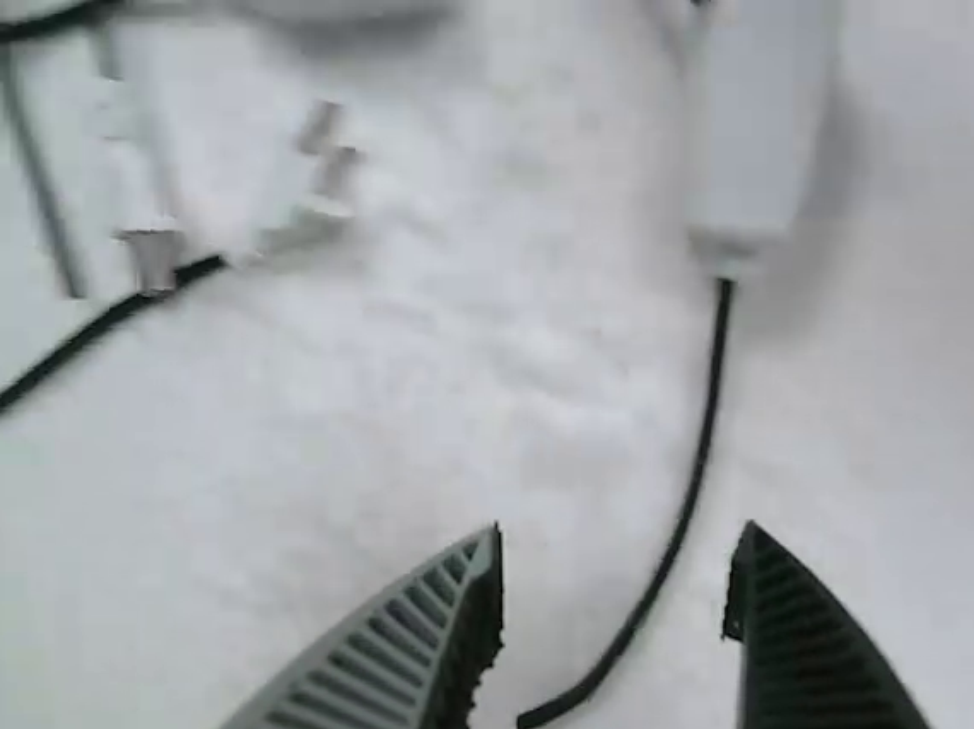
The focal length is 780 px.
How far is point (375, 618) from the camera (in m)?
0.107
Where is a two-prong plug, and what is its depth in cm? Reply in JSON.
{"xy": [330, 166], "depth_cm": 16.7}
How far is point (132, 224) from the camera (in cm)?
18.1
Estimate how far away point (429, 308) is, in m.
0.175
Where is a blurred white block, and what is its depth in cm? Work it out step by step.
Location: (761, 120)
Edges: (689, 138), (819, 138)
Apparent size = 819 - 689 = 130 px
Real size: about 2.3 cm
Depth = focal length * real size / apparent size = 780 * 2.3 / 130 = 13.8 cm
